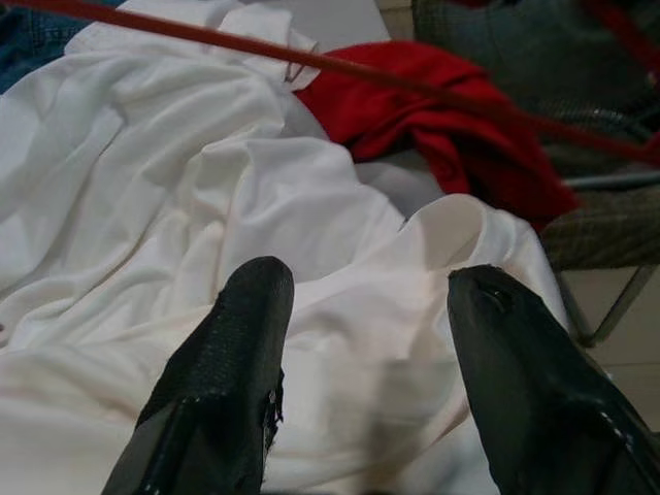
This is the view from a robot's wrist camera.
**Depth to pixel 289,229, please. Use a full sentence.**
Pixel 289,229 appears at a camera distance of 17.4 cm.

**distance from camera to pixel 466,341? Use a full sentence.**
Pixel 466,341 appears at a camera distance of 8.9 cm.

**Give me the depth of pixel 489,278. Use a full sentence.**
From where the picture was taken, pixel 489,278 is about 8.8 cm away.

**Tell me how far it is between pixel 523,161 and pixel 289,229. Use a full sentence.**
The direct distance between pixel 523,161 and pixel 289,229 works out to 18.5 cm.

